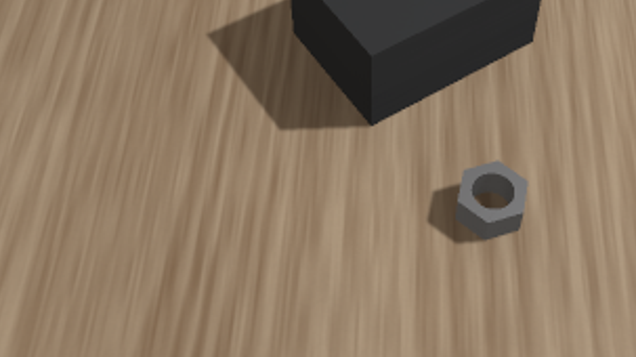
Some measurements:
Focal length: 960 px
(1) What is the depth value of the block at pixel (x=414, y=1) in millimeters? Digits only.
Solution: 191
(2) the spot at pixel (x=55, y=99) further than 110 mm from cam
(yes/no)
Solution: Yes
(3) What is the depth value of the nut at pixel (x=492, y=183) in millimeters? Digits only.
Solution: 188
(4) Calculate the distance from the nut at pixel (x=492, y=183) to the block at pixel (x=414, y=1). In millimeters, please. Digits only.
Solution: 40
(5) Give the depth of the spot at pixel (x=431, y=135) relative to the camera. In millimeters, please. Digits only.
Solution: 199
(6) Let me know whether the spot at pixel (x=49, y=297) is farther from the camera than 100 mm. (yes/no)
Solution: Yes
